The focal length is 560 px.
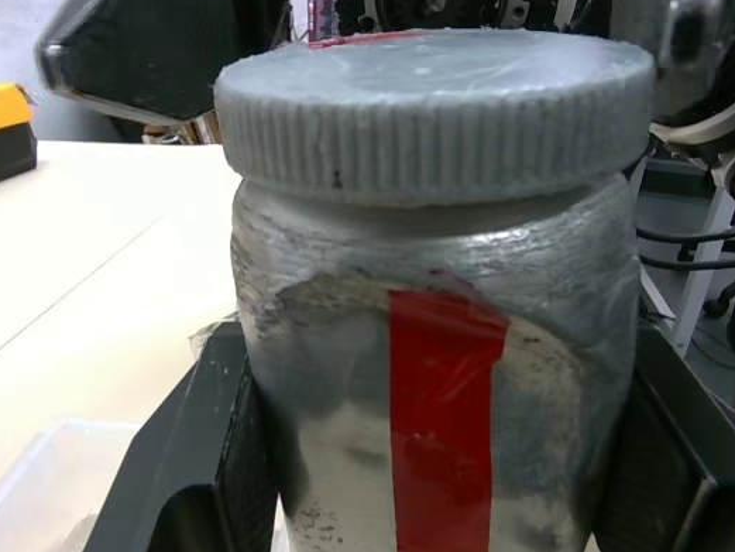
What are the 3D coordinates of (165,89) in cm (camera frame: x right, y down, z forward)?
(-3.3, -3.0, 8.9)

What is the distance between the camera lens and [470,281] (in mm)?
55

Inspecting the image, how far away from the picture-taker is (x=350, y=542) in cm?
7.3

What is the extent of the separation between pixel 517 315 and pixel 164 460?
0.041 m

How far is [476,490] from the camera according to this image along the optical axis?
6.4cm

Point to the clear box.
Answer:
(2, 513)

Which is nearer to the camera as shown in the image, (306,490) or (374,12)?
(306,490)

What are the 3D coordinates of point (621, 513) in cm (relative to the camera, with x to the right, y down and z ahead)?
(3.1, 2.9, 7.0)

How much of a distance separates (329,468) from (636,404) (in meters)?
0.037

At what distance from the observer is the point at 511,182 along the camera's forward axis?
0.172 ft

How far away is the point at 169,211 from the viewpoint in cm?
53.4

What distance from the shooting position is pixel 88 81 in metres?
0.073

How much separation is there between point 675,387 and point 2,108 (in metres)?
0.747

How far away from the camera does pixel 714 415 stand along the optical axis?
0.063 metres

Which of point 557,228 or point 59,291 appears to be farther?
point 59,291

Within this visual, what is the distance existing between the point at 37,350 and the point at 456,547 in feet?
1.132

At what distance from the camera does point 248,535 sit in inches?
2.68

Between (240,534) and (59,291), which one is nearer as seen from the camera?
(240,534)
